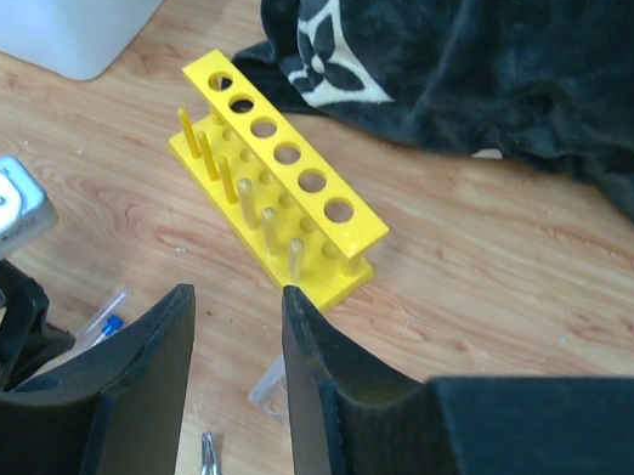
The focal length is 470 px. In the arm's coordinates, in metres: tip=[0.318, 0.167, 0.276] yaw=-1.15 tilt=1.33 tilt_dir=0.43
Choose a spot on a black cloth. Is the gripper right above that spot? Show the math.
Black cloth: at (464, 50)
Going straight down, the gripper lands at: (268, 403)
Gap right in the picture ≈ 0.144 m
Gap up in the picture ≈ 0.209 m
Picture right, in the arm's axes = (cos(yaw), sin(yaw)) = (cos(-1.15), sin(-1.15)) = (0.408, -0.913)
Picture up, in the arm's axes = (-sin(yaw), cos(yaw)) = (0.913, 0.408)
Move = gap right * picture right + gap up * picture up = 0.144 * (0.408, -0.913) + 0.209 * (0.913, 0.408) = (0.250, -0.046) m
New position = tip + move = (0.318, 0.167) + (0.250, -0.046) = (0.568, 0.121) m
Distance to move = sqrt(0.250^2 + (-0.046)^2) = 0.254 m
Lined up (within 0.02 m)? 0.254 >= 0.02, so no
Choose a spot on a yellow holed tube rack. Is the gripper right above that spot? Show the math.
Yellow holed tube rack: at (313, 247)
Going straight down, the gripper lands at: (268, 403)
Gap right in the picture ≈ 0.043 m
Gap up in the picture ≈ 0.130 m
Picture right, in the arm's axes = (cos(yaw), sin(yaw)) = (cos(-1.15), sin(-1.15)) = (0.408, -0.913)
Picture up, in the arm's axes = (-sin(yaw), cos(yaw)) = (0.913, 0.408)
Move = gap right * picture right + gap up * picture up = 0.043 * (0.408, -0.913) + 0.130 * (0.913, 0.408) = (0.136, 0.014) m
New position = tip + move = (0.318, 0.167) + (0.136, 0.014) = (0.454, 0.181) m
Distance to move = sqrt(0.136^2 + 0.014^2) = 0.137 m
Lined up (within 0.02 m)? 0.137 >= 0.02, so no
